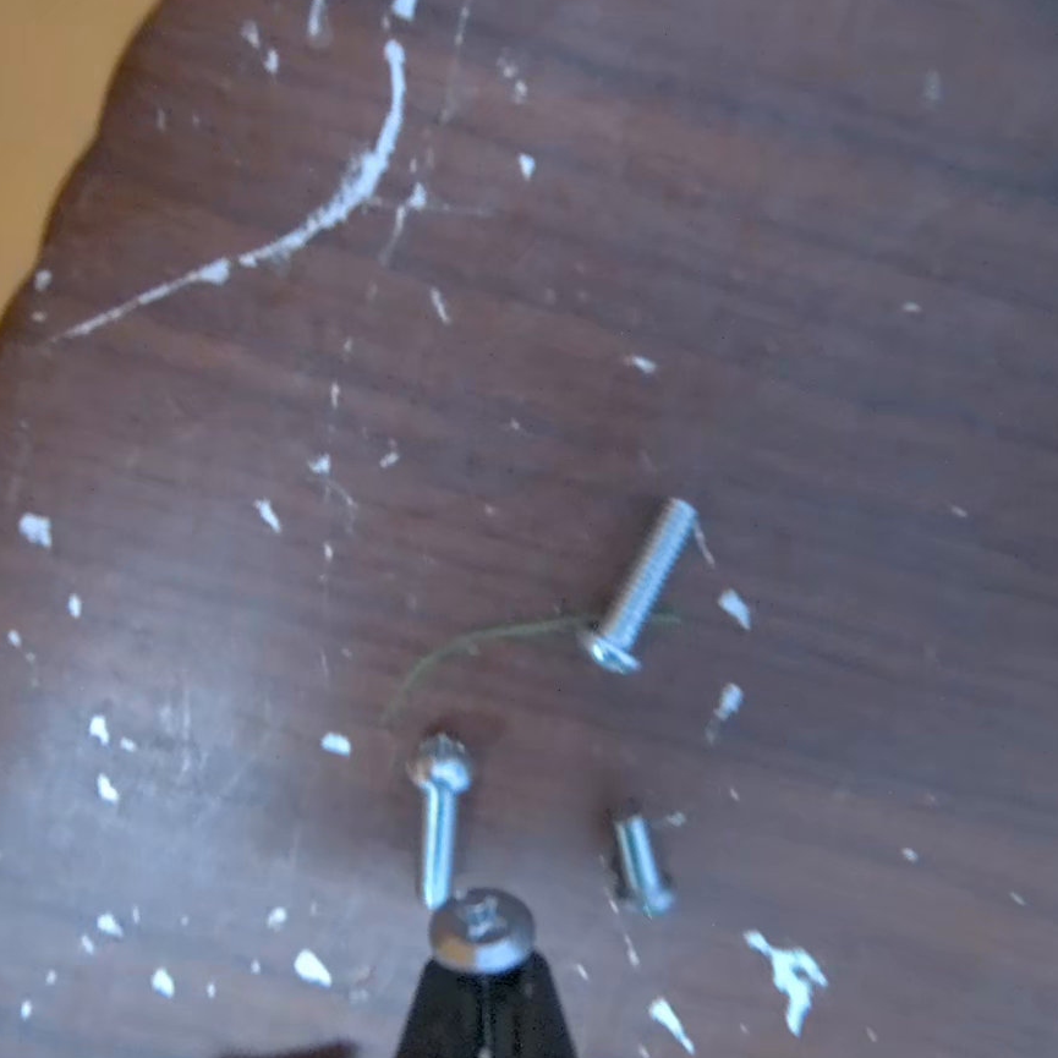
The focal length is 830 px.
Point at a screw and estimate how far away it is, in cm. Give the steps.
Position in the image: (608, 642)
Edges: (602, 667), (670, 499)
Size in the image = √((670 - 602)² + (667 - 499)²) = 181 px
Actual size ≈ 2.3 cm
Distance = focal length · actual size / size in the image = 830 · 2.3 / 181 = 10.5 cm
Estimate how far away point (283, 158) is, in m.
0.10
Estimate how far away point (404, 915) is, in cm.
12.5
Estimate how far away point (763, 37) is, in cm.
10.3
